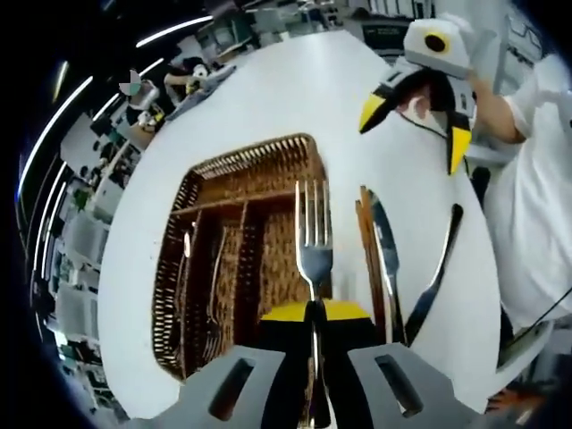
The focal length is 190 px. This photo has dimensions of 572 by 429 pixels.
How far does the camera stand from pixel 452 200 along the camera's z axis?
0.185 metres

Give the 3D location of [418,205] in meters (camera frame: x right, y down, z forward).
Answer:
(0.134, -0.018, 0.197)

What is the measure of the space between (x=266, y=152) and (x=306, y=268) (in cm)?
19.9

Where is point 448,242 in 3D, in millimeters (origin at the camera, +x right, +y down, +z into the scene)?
(160, 26, 168)

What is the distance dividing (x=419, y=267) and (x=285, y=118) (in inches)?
13.69

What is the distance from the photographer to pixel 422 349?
130 mm

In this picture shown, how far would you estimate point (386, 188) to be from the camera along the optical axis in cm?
21.8

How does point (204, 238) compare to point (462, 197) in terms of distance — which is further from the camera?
point (204, 238)

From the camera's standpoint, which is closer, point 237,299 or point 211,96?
point 237,299

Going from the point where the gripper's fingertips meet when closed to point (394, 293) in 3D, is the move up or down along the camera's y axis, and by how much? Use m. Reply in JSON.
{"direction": "down", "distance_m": 0.024}

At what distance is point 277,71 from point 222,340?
0.752m

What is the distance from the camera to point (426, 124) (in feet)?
0.801

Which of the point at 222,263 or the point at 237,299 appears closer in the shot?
the point at 237,299

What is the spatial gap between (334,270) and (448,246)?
134 mm

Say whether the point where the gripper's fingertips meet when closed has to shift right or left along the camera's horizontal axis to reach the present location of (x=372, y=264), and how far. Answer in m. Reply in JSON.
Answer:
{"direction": "right", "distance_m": 0.072}

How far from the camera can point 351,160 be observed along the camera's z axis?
251mm

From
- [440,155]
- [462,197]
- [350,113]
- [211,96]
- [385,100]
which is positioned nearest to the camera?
[385,100]

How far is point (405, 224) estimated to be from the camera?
7.59 inches

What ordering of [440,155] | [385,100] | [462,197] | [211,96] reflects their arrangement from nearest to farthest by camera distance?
[385,100] < [462,197] < [440,155] < [211,96]

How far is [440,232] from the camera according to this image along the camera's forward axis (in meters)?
0.176

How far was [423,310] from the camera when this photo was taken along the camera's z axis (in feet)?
0.488

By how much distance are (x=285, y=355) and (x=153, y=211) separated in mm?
482

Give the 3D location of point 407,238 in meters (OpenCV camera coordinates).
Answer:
(0.112, 0.020, 0.186)

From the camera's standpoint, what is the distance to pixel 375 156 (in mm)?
243

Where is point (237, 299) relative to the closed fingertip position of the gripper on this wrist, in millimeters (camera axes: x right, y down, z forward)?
(-72, 37, 60)

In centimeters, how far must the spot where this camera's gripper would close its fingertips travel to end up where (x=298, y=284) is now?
7.5

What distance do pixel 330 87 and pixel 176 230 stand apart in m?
0.438
